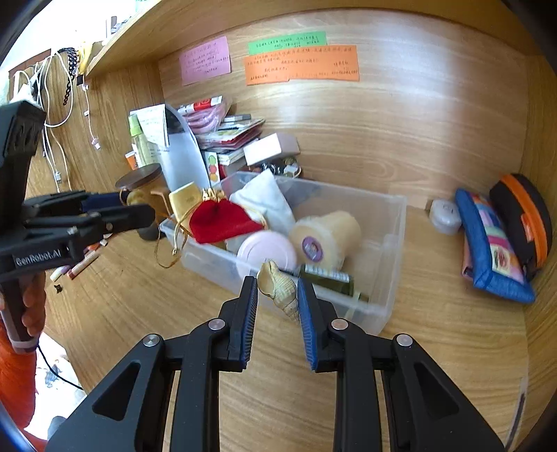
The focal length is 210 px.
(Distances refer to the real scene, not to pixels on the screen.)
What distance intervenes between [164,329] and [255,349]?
10.9cm

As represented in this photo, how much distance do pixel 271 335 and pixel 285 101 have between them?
364 millimetres

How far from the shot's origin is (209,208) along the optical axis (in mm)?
235

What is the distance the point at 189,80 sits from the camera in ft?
1.22

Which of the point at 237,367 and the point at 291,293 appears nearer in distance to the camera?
the point at 237,367

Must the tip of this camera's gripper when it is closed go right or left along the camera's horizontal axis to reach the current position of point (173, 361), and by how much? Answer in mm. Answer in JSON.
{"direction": "left", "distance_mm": 38}

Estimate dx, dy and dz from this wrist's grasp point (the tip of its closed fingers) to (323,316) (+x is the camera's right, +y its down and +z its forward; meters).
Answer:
(0.020, 0.000, -0.044)

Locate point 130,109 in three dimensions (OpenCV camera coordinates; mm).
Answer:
(-340, -286, 357)

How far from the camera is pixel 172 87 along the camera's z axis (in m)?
0.40

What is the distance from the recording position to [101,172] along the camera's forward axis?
346 millimetres

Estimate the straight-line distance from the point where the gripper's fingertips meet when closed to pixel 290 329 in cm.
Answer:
9.3

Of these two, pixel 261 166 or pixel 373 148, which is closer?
pixel 373 148

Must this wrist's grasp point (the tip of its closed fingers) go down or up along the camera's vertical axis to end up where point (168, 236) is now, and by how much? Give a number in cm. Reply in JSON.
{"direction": "up", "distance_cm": 3.0}

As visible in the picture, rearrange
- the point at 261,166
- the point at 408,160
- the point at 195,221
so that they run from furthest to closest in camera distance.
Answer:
the point at 261,166, the point at 408,160, the point at 195,221

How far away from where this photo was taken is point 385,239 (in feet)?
0.85

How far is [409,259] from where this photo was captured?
0.803ft

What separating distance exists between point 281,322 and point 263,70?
398 mm

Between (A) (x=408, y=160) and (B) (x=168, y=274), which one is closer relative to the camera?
(B) (x=168, y=274)

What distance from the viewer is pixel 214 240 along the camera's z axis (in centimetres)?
20.3

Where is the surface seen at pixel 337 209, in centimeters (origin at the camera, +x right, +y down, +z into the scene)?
(8.3, -2.9, 27.8)

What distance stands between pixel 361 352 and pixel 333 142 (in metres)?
0.35

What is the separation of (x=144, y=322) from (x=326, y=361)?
23.9 cm

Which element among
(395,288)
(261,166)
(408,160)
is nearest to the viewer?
(395,288)

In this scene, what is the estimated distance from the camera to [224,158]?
0.34m

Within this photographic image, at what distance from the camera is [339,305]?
0.14m

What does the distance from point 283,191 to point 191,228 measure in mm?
147

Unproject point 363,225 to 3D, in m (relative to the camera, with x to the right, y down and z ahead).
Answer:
(0.117, -0.008, 0.270)
